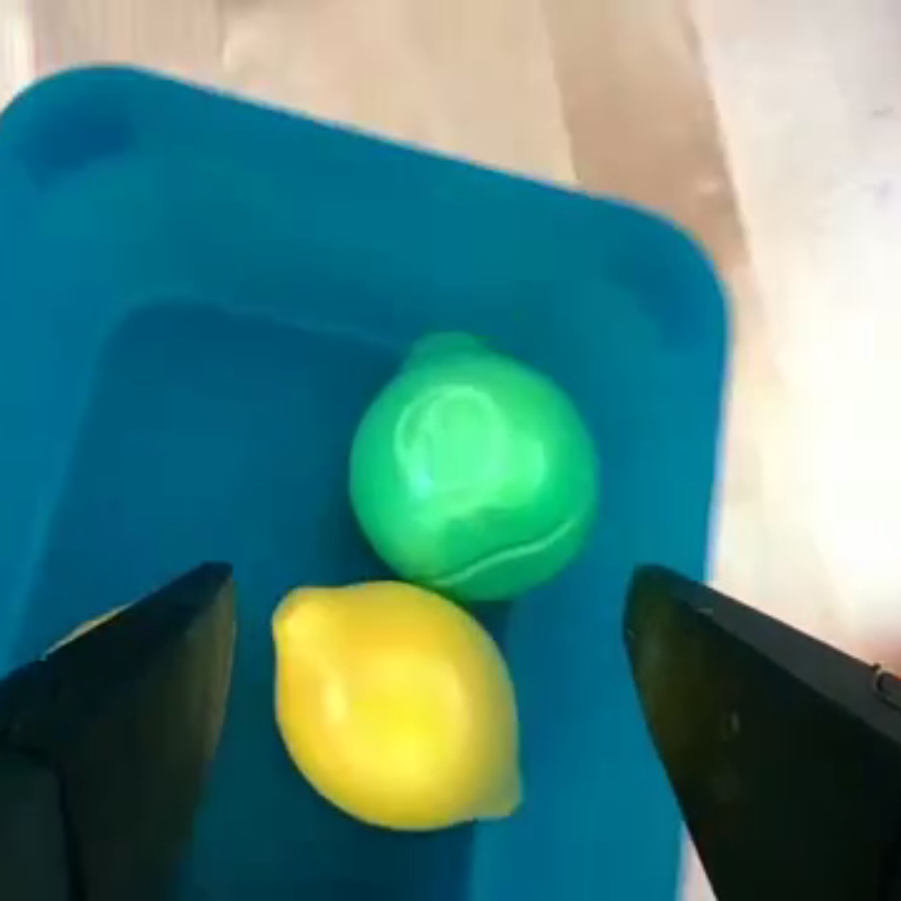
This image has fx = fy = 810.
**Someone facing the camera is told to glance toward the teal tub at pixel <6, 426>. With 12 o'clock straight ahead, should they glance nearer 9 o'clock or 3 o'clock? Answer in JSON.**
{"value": "3 o'clock"}

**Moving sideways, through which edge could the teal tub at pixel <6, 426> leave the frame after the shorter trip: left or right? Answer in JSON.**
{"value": "left"}

